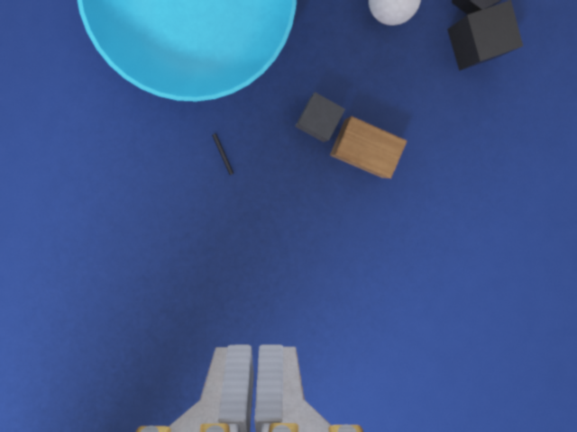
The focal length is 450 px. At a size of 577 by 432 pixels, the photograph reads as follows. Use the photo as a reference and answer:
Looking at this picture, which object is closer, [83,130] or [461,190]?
[83,130]

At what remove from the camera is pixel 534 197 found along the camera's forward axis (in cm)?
42.7

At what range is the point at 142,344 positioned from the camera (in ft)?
1.35

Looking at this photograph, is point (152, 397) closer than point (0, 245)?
No

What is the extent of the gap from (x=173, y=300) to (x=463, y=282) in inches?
10.73

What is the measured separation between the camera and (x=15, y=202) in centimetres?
39.0

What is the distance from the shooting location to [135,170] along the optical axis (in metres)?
0.40

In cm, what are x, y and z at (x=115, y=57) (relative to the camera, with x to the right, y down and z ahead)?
(-13.4, -12.3, 35.1)

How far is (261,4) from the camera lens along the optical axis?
1.238ft

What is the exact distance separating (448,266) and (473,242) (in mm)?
33

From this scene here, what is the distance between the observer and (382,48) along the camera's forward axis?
1.315 ft

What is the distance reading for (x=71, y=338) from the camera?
1.335 ft

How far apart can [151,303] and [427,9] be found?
361 millimetres

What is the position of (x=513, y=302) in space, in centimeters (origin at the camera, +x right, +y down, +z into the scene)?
(21.8, 8.4, 43.7)

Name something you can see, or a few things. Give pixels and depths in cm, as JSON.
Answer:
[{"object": "bowl", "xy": [188, 42], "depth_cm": 38.3}, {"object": "block", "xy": [320, 117], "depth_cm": 37.4}]

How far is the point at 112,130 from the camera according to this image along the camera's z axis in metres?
0.39

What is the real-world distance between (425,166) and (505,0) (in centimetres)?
16.2

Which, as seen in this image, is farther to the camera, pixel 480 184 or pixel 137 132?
pixel 480 184
